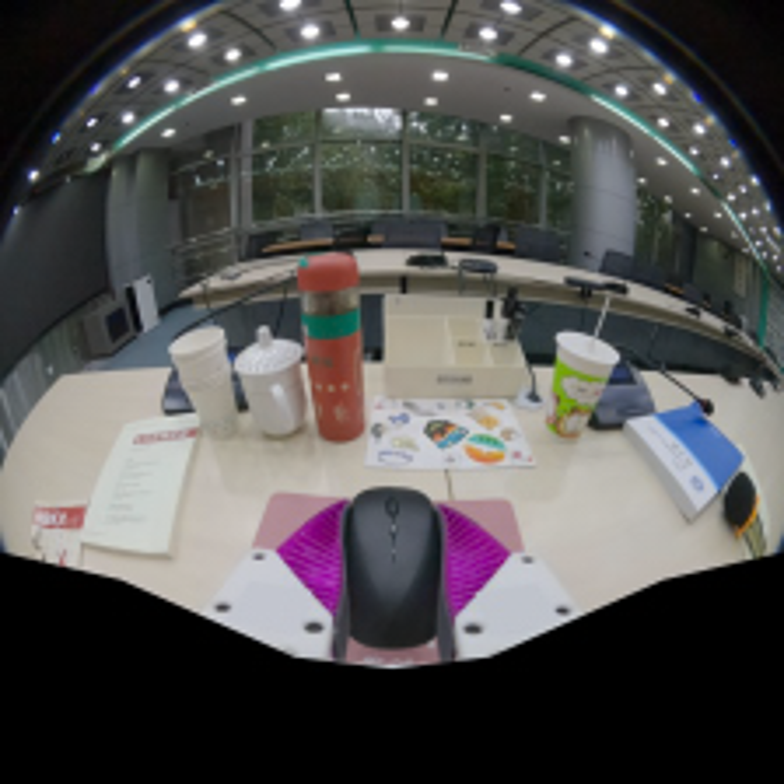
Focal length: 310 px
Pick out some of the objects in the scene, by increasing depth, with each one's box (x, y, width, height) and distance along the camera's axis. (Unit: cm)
pink mouse pad: [252, 494, 270, 174]; 28.8 cm
red thermos bottle: [298, 252, 66, 189]; 29.6 cm
white paper cup: [546, 332, 74, 109]; 30.7 cm
white paper cup: [168, 326, 63, 59]; 31.2 cm
white lidded mug: [234, 326, 70, 112]; 32.8 cm
white paper cup: [182, 371, 56, 67]; 35.0 cm
sticker sheet: [368, 396, 168, 73]; 40.3 cm
beige storage box: [385, 294, 143, 105]; 47.6 cm

